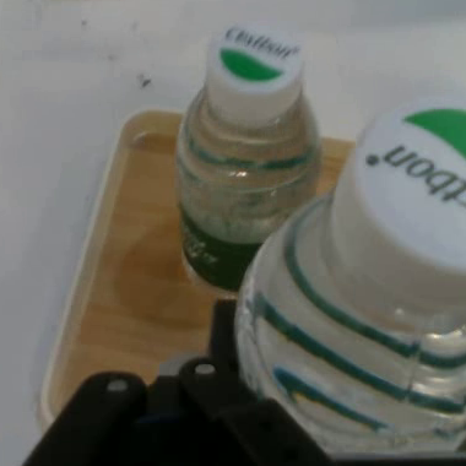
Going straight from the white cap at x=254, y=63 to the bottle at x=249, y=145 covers 3.3 cm.
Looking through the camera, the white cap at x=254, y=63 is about 23.5 cm away.
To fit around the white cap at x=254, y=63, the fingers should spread 3.0 cm.
